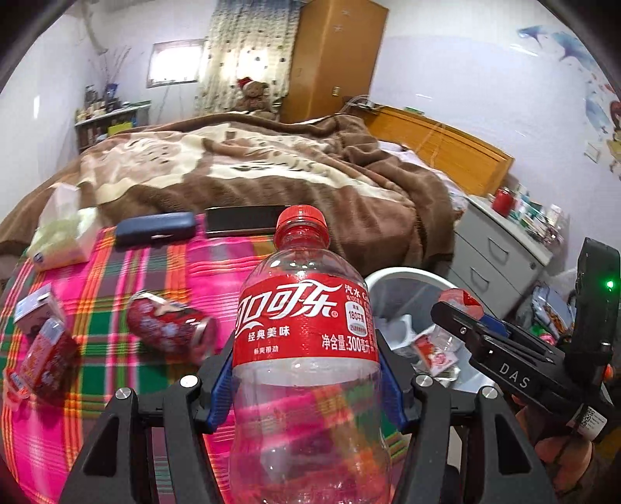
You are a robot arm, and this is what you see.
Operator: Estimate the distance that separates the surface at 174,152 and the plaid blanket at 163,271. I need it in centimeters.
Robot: Best guess: 82.0 centimeters.
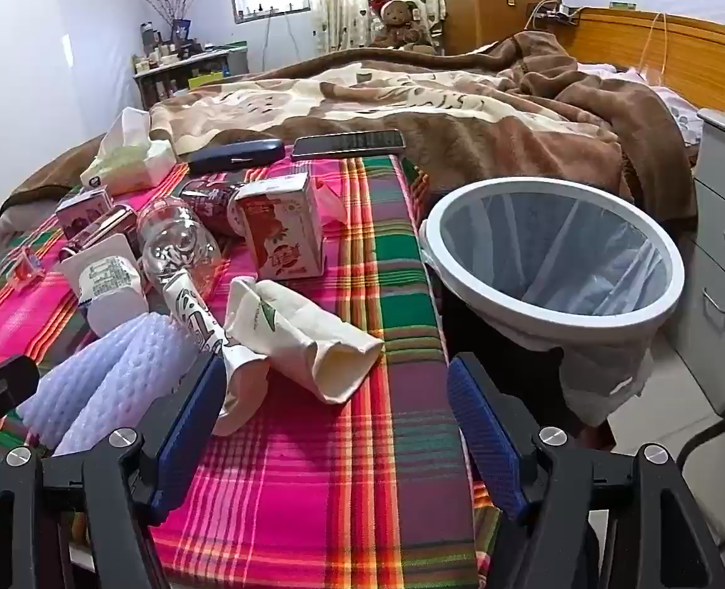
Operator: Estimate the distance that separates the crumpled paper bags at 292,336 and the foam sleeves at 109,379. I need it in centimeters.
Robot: Best guess: 10.1 centimeters.
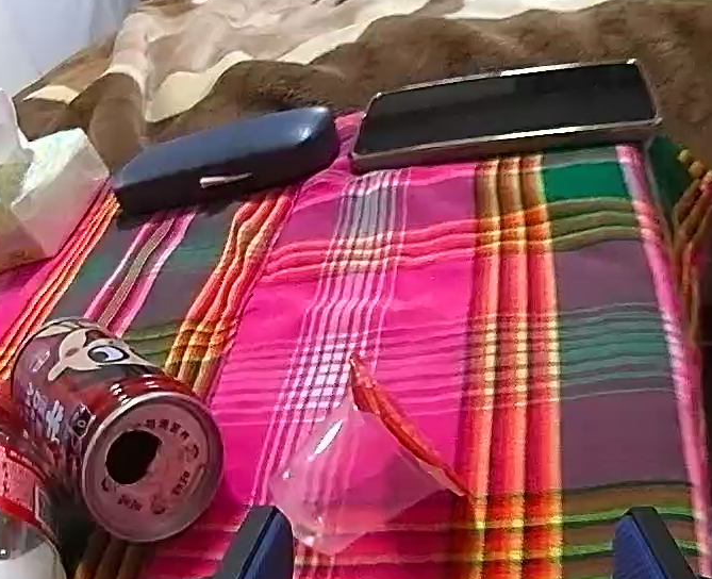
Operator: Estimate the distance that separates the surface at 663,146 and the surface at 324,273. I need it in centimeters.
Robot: Best guess: 21.2 centimeters.
